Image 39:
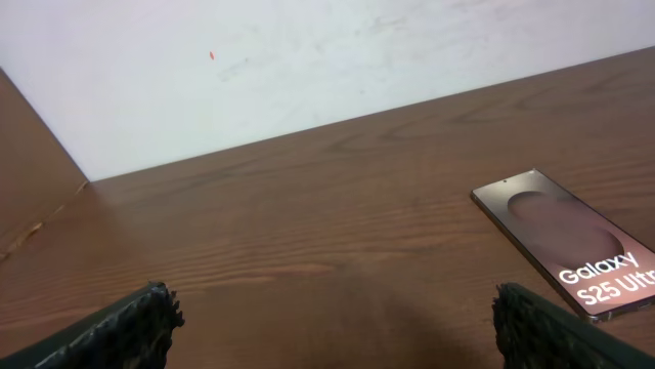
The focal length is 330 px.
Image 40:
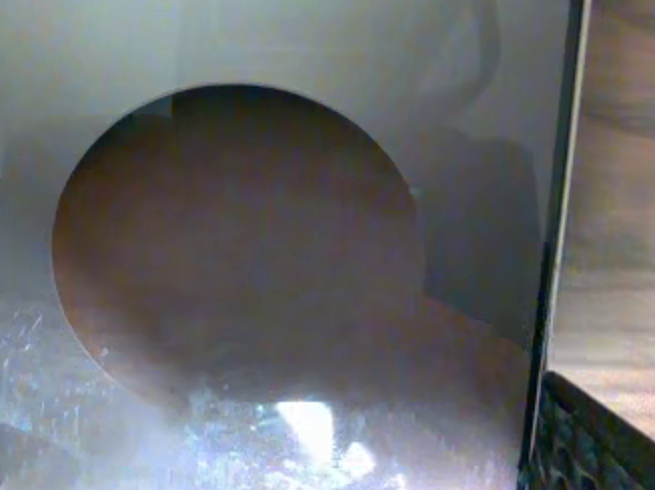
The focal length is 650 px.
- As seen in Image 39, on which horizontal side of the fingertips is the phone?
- right
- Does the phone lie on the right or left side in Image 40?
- left
